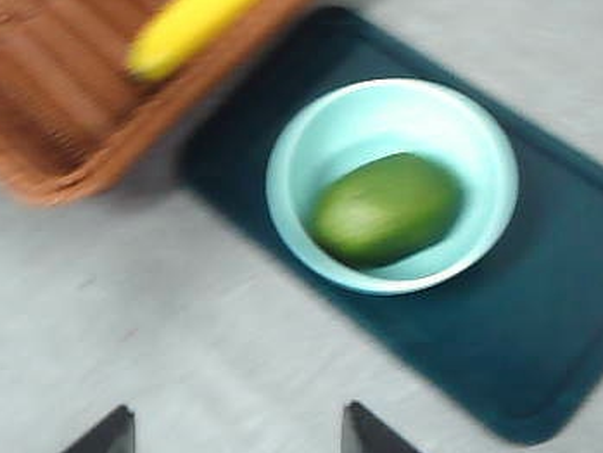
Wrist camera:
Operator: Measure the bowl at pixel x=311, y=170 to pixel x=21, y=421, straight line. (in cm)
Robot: 22 cm
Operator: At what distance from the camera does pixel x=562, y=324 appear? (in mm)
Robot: 435 mm
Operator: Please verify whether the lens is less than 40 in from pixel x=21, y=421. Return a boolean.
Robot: true
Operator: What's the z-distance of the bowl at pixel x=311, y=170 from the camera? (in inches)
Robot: 18 in
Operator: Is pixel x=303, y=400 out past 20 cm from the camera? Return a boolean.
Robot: true
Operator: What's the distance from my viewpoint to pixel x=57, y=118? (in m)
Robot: 0.50 m
